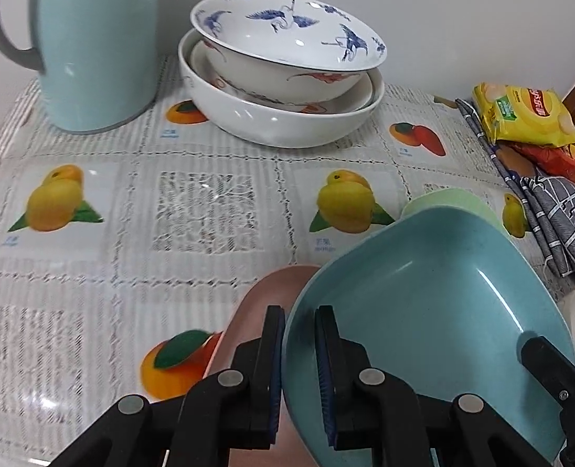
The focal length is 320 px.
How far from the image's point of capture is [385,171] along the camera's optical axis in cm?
30.7

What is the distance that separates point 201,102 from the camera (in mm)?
237

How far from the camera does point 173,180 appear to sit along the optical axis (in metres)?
0.25

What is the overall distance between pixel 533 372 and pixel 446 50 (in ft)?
1.51

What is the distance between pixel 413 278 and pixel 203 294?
132 mm

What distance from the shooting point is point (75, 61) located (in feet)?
0.63

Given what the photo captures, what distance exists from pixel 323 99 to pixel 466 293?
18.8cm

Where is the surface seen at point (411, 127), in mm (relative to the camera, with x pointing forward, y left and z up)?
(375, -157, 136)

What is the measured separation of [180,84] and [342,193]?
218 millimetres

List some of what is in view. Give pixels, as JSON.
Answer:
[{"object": "pink plate", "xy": [251, 331]}]

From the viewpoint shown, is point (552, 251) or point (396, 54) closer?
point (552, 251)

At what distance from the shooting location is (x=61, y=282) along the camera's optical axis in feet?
0.60

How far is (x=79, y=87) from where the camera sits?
0.707 feet

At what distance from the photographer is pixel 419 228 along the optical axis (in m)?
0.15

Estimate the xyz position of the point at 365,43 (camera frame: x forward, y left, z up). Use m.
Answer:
(0.277, -0.077, 0.191)

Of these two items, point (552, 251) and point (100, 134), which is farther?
point (552, 251)

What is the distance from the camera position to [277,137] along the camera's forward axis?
0.811 ft

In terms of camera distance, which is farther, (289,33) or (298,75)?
(289,33)
